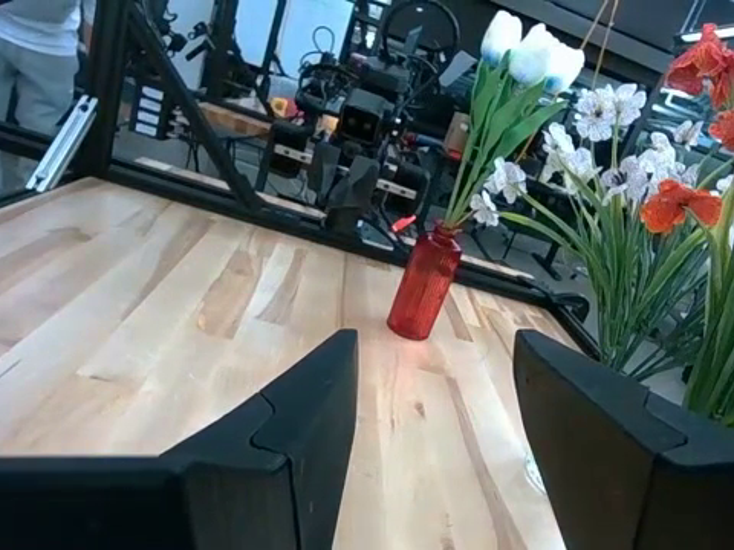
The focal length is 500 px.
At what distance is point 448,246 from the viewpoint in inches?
20.69

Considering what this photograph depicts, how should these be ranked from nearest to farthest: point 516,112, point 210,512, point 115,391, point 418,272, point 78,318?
1. point 210,512
2. point 115,391
3. point 78,318
4. point 516,112
5. point 418,272

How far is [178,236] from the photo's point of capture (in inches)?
23.36

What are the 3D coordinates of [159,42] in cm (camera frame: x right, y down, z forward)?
(-27.3, -30.9, 67.2)

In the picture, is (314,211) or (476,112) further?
(314,211)

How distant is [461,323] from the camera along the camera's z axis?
2.042 feet

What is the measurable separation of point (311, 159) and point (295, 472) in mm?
578

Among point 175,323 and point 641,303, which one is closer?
point 641,303

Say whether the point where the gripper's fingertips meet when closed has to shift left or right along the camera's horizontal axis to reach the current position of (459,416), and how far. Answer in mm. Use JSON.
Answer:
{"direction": "right", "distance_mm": 63}

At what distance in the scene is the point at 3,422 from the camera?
0.29 m

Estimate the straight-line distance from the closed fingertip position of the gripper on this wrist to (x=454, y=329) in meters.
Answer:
0.50

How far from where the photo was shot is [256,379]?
39.0 centimetres

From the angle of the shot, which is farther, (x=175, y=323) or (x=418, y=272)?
(x=418, y=272)

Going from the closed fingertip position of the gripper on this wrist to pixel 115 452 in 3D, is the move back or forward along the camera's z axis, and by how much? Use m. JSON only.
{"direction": "forward", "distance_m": 0.182}

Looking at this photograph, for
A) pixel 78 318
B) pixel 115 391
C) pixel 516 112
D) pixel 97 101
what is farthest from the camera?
pixel 97 101

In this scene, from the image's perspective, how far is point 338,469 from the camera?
0.09 m

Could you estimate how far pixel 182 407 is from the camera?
0.34m

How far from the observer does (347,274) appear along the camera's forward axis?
649 millimetres

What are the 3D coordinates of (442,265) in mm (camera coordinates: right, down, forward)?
(83, -11, 533)

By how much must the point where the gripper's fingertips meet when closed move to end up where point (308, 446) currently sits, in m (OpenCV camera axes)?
(-0.026, 0.005, -0.043)

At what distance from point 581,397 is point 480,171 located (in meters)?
0.44

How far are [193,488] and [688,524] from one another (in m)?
0.05

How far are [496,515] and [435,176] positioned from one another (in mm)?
374

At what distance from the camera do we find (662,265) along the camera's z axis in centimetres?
33.2

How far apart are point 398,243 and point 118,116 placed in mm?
433

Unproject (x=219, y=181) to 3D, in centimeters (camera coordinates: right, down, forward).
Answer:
(-23.1, -14.9, 80.1)

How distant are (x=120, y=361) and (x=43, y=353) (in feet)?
0.15
